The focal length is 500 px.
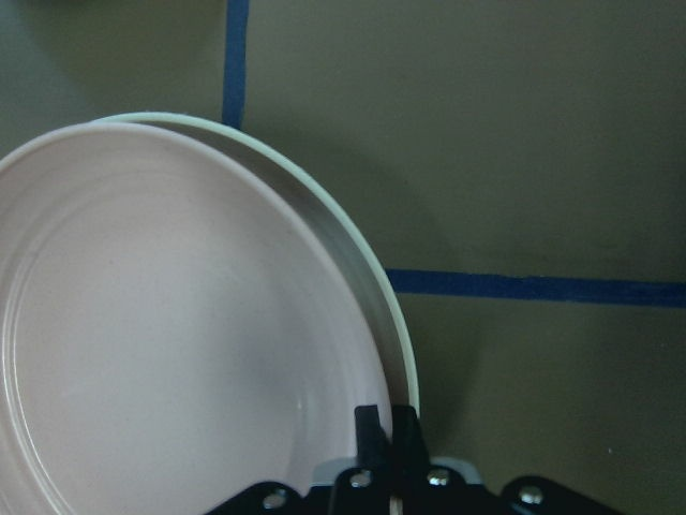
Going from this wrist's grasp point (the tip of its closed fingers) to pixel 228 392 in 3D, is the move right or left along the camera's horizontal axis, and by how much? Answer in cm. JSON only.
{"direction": "left", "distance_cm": 6.1}

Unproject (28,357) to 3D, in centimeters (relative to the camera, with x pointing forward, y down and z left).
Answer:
(21.6, 4.3, 13.9)

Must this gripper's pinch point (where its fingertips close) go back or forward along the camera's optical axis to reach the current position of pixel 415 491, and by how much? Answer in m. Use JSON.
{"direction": "back", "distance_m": 0.051}

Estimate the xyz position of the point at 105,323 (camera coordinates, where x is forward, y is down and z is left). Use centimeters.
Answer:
(21.2, 2.7, 10.2)

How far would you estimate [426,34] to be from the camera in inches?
8.31

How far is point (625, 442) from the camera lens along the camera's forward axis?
20.4 cm

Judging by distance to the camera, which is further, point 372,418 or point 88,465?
point 88,465

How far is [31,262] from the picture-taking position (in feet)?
0.688

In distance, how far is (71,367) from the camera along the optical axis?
21.5 cm

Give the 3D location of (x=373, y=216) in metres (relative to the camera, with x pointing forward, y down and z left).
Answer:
(0.215, -0.019, -0.012)

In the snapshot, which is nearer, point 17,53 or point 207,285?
point 207,285

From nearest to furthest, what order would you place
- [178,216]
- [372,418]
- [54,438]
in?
[372,418]
[178,216]
[54,438]

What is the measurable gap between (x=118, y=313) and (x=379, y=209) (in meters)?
0.120

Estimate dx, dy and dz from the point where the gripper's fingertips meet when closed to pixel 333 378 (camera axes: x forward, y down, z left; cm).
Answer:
(2.6, -1.3, 1.7)

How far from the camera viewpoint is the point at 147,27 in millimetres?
227

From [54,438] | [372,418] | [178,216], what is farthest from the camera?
[54,438]

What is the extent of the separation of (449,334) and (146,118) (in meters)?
0.164

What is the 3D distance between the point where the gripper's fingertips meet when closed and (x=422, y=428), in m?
0.060

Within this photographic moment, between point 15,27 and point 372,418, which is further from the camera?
point 15,27

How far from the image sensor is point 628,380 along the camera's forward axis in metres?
0.204

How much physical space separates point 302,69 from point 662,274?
0.173 meters

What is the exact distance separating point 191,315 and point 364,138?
0.344 ft

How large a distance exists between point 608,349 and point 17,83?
292 mm

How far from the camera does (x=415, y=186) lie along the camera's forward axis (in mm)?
213

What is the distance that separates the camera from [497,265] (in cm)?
20.9

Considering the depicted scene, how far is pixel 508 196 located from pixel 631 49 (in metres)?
0.076

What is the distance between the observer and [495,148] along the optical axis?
0.683ft
